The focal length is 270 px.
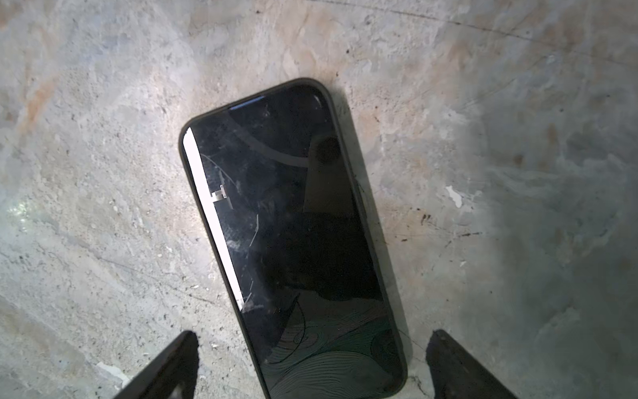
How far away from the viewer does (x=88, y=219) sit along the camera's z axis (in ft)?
0.455

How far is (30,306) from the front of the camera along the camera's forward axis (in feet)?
0.480

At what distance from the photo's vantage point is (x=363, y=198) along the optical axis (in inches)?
5.30

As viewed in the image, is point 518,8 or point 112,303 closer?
point 518,8

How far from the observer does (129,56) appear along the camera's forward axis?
12.7cm

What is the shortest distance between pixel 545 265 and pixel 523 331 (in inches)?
1.32

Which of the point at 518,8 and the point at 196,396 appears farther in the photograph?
the point at 196,396

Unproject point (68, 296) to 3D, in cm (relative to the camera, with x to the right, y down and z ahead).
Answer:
(-13.9, 5.0, 14.5)

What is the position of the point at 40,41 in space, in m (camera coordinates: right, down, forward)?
(-0.137, -0.073, 0.126)

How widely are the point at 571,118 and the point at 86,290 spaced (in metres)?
0.257

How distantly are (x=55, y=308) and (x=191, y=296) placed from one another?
3.10 inches

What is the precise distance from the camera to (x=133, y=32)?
0.125 m

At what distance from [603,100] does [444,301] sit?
112mm

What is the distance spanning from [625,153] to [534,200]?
0.144 feet

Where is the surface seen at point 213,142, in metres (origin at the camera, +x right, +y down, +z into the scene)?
(-0.048, -0.025, 0.121)

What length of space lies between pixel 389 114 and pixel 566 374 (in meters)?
0.154

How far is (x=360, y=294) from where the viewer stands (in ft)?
0.435

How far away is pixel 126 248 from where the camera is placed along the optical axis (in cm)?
14.1

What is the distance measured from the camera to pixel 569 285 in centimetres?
13.8

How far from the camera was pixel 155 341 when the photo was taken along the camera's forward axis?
0.485ft
